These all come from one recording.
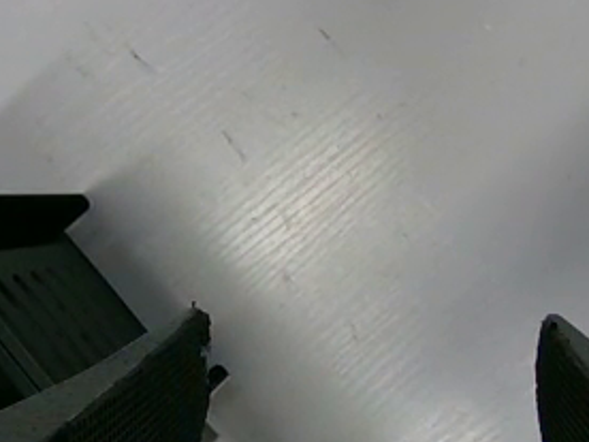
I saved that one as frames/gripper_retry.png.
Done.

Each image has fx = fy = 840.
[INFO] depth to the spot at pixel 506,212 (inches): 14.5
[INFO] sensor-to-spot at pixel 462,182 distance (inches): 14.6
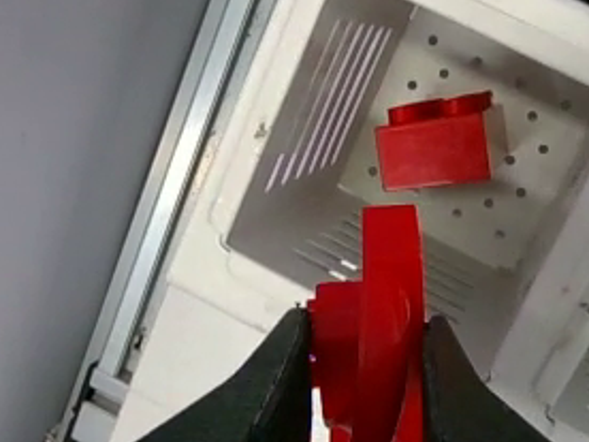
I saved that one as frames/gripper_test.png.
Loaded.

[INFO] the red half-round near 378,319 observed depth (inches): 5.1
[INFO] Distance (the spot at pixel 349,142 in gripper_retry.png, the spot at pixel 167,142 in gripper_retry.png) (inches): 3.3
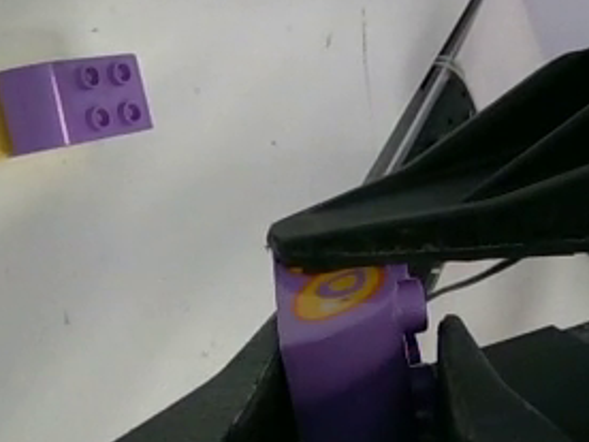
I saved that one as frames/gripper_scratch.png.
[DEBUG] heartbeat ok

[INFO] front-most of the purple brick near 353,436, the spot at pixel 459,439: spot at pixel 459,439
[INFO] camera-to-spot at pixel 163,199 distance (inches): 17.2
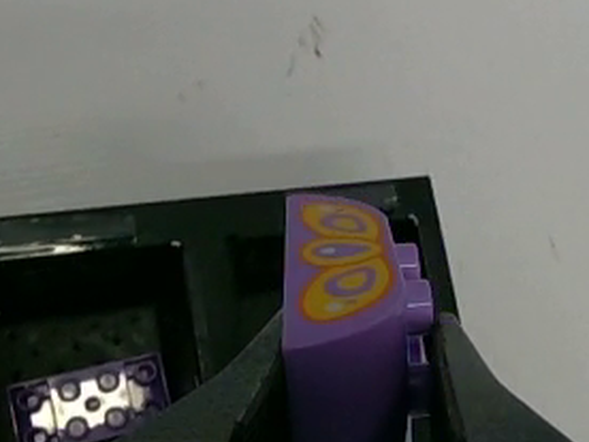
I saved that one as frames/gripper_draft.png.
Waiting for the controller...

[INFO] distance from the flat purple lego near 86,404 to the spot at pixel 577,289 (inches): 11.3
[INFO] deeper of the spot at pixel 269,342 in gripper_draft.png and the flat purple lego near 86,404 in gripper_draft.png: flat purple lego near 86,404 in gripper_draft.png
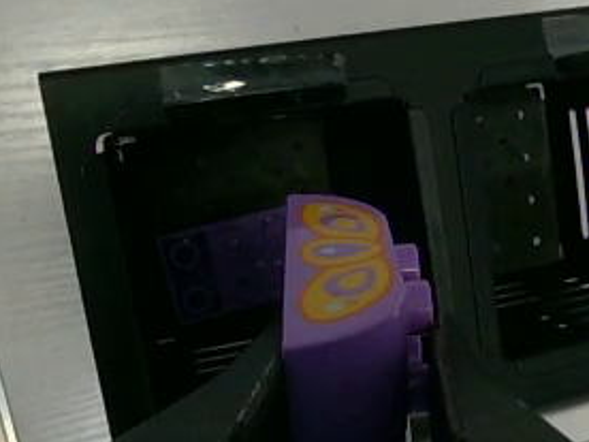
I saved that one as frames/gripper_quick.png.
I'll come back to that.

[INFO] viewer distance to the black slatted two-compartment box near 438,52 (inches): 8.4
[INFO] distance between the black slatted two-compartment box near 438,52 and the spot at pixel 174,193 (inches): 5.0
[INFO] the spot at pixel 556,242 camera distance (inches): 13.1
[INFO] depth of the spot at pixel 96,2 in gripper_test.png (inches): 12.0
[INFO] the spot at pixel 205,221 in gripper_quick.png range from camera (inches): 12.2
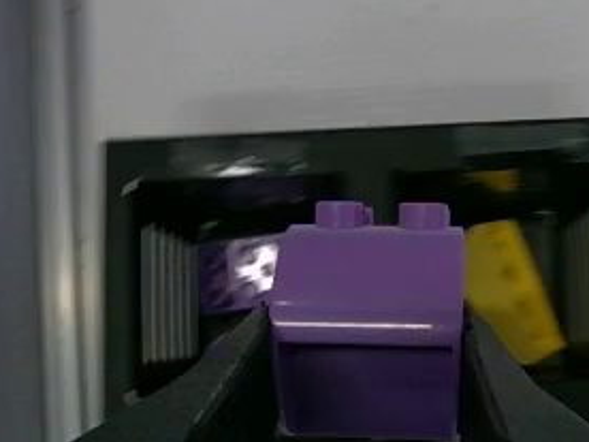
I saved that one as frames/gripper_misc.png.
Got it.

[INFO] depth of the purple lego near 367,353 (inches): 5.5
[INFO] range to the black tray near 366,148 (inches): 11.6
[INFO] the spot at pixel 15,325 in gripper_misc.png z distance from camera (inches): 17.9
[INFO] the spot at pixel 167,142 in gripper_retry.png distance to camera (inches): 15.5
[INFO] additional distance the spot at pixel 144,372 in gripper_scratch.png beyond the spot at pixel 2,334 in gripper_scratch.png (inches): 2.2
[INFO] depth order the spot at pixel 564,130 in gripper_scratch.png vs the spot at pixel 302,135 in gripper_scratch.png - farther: spot at pixel 302,135 in gripper_scratch.png
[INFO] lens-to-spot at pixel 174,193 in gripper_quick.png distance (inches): 12.1
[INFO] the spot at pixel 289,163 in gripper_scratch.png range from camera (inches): 20.6
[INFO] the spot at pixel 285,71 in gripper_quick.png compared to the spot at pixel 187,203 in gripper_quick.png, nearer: spot at pixel 285,71 in gripper_quick.png
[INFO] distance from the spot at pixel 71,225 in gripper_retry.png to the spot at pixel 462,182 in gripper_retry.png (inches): 7.1
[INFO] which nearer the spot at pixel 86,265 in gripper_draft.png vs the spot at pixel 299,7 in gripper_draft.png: spot at pixel 86,265 in gripper_draft.png
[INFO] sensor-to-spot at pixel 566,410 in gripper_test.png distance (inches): 7.9
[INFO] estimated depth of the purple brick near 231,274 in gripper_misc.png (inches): 14.9
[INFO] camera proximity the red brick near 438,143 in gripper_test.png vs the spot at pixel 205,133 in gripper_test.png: red brick near 438,143 in gripper_test.png
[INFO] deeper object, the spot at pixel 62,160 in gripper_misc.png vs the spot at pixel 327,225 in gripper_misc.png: spot at pixel 62,160 in gripper_misc.png
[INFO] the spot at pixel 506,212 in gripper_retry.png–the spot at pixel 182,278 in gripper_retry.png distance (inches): 6.0
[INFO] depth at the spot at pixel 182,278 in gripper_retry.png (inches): 15.6
